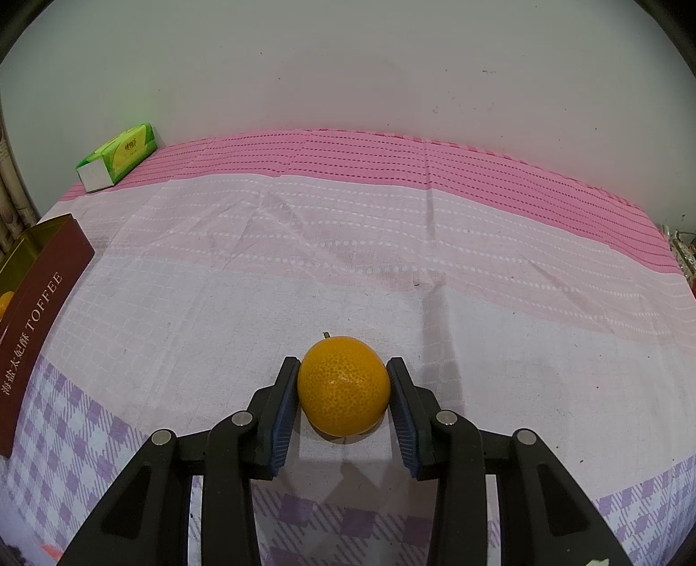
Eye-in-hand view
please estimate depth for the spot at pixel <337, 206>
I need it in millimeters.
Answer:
214
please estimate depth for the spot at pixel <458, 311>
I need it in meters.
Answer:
0.144
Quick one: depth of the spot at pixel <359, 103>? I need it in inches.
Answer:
12.3
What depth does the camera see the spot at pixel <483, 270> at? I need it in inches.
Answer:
6.6
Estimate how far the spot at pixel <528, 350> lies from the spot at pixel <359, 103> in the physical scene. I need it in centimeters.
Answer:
34.0
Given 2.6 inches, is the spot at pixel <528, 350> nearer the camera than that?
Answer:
No.
